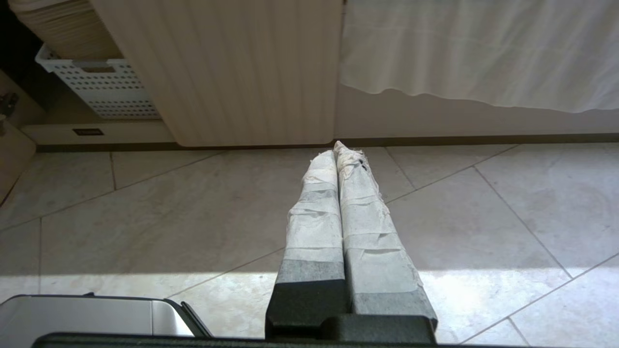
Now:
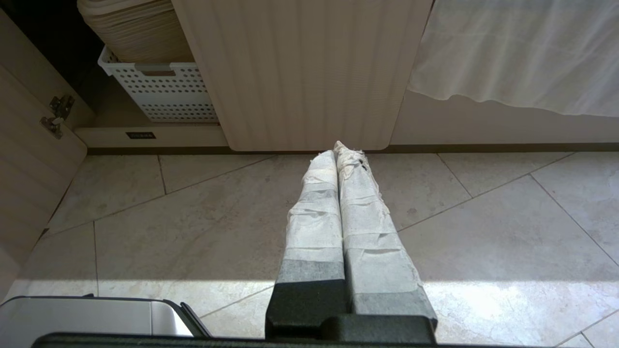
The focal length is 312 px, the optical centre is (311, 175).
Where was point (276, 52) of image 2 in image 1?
[202, 47]
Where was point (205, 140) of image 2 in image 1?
[154, 136]
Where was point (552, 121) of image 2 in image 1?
[488, 113]
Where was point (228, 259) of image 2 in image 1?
[171, 252]
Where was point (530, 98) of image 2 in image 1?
[461, 91]
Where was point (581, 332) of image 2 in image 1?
[508, 317]
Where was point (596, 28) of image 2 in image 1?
[508, 22]
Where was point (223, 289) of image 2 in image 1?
[164, 282]
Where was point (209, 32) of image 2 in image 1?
[132, 28]
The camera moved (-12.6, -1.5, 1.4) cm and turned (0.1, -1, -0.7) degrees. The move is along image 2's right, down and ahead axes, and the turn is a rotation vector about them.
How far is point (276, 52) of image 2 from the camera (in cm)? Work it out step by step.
Match in image 1: (202, 47)
Lens distortion: small
With the camera's turn undone = (202, 47) rotated by (-0.1, 1, 0.7) degrees = (210, 47)
Disparity in x = 210 - 276 = -66 px
Pixels from centre = 210 - 311 = -101 px
Depth = (focal length * move right - pixels from centre * move ahead) / disparity = (312 * (-12.6) - (-101) * 1.4) / (-66) = (-3931.2 - (-141.4)) / (-66) = -3789.8 / (-66) = 57.4 cm
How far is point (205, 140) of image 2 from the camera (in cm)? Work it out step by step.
Match in image 1: (154, 136)
Lens distortion: small
With the camera's turn undone = (154, 136) rotated by (-0.1, 1, 0.7) degrees = (161, 135)
Disparity in x = 161 - 205 = -44 px
Pixels from centre = 161 - 311 = -150 px
Depth = (focal length * move right - pixels from centre * move ahead) / disparity = (312 * (-12.6) - (-150) * 1.4) / (-44) = (-3931.2 - (-210)) / (-44) = -3721.2 / (-44) = 84.6 cm
